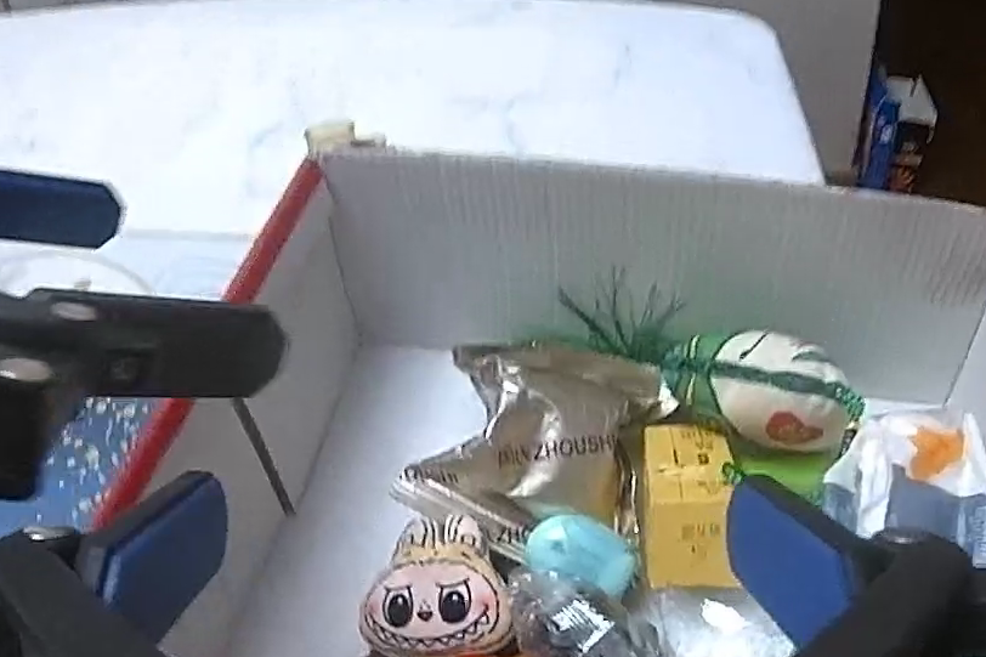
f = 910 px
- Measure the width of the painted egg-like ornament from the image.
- Approximately 1.6 inches
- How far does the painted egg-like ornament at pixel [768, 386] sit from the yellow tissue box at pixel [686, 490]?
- Approximately 2.0 inches
